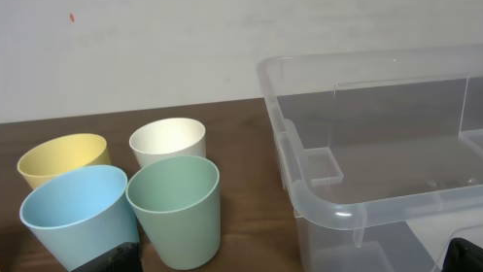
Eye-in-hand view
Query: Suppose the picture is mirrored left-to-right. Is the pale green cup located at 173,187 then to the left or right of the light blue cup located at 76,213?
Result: left
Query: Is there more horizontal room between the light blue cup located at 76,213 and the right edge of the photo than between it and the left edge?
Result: yes
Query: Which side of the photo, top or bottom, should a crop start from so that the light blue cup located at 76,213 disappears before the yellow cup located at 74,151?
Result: bottom
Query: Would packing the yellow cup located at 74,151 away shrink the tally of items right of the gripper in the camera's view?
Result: no
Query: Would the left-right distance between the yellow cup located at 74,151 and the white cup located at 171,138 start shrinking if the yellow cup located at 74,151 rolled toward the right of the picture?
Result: yes
